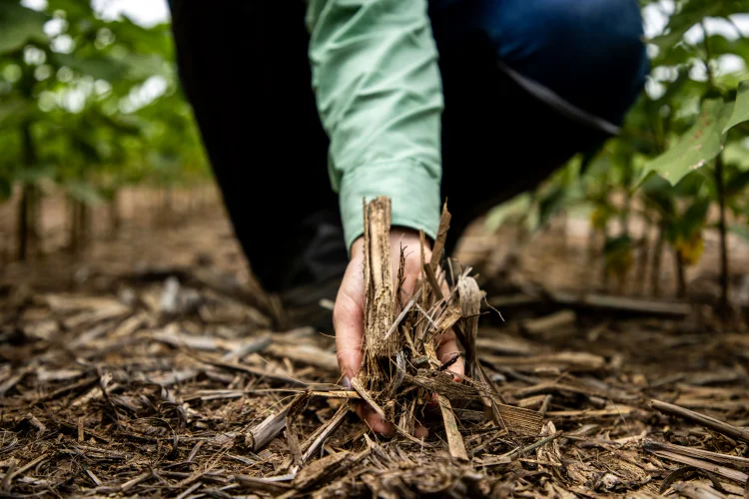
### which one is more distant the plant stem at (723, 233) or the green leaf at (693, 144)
plant stem

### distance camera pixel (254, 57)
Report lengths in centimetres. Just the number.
107.2

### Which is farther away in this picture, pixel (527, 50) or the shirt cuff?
pixel (527, 50)

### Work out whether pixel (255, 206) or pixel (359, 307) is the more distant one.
pixel (255, 206)

